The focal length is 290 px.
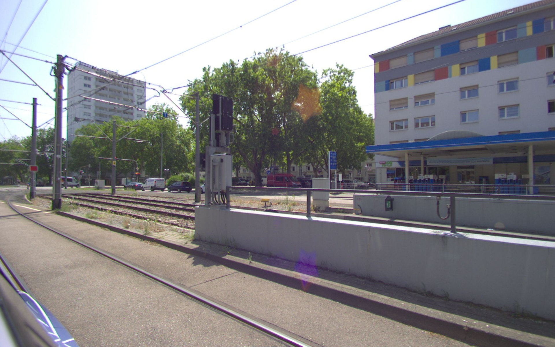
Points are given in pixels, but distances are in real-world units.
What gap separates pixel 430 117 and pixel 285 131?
2392 centimetres

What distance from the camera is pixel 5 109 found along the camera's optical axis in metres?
21.1

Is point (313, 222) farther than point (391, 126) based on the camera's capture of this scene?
No

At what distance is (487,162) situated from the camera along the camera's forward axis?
26.9 meters

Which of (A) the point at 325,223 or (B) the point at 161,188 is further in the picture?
(B) the point at 161,188

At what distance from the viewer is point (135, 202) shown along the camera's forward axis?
22.1 metres

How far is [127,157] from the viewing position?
67505mm

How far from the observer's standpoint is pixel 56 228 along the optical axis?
8.72 metres

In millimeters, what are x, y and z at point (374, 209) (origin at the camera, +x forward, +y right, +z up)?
(11850, 4149, -1483)

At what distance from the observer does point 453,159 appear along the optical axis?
114ft

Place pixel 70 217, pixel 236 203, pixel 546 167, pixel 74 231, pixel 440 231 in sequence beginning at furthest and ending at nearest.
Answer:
pixel 546 167, pixel 236 203, pixel 70 217, pixel 440 231, pixel 74 231

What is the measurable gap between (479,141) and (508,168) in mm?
11464

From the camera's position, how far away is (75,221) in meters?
9.92

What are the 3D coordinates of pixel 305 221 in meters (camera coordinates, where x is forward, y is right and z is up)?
(12.04, 1.34, -2.00)

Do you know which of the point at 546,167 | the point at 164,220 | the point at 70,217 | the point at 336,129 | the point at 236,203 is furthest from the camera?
the point at 336,129

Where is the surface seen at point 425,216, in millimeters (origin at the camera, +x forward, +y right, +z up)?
(10546, 5550, -1569)

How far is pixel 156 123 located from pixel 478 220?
7433 centimetres

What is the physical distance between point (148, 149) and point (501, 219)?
2895 inches

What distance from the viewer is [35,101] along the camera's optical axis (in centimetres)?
2206

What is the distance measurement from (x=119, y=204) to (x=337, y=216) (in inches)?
629

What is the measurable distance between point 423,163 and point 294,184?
1681cm

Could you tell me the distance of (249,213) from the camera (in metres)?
15.3
